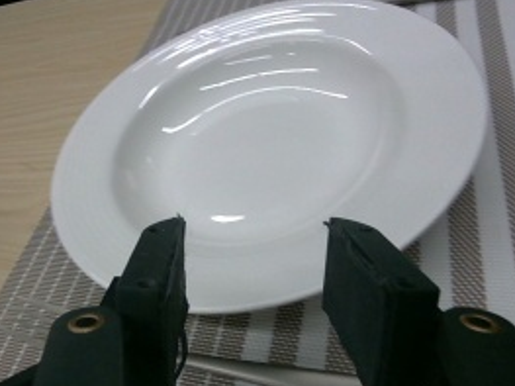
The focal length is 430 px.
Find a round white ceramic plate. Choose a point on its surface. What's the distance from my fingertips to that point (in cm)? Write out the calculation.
Where the fingertips would meet: pixel (251, 255), depth ≈ 11.2 cm
Round white ceramic plate: pixel (298, 118), depth ≈ 24.5 cm
Forward = object depth - fingertip depth = 24.5 - 11.2 = 13.3 cm
Right of the fingertips ≈ 3.8 cm
Down from the fingertips ≈ -6.9 cm
Total distance = √(forward² + right² + down²) = √(13.3² + 3.8² + (-6.9)²) = 15.5 cm
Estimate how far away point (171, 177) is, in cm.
24.7
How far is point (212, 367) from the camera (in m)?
0.174
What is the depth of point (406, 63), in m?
0.208
